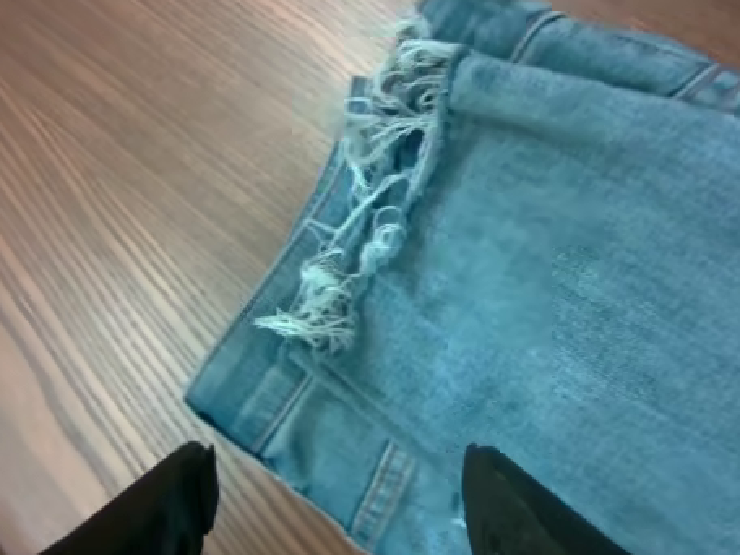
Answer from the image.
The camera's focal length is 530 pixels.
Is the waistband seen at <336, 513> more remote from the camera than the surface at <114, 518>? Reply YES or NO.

YES

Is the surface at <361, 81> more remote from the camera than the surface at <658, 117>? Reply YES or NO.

YES

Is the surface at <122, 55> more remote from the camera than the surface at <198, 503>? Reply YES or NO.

YES

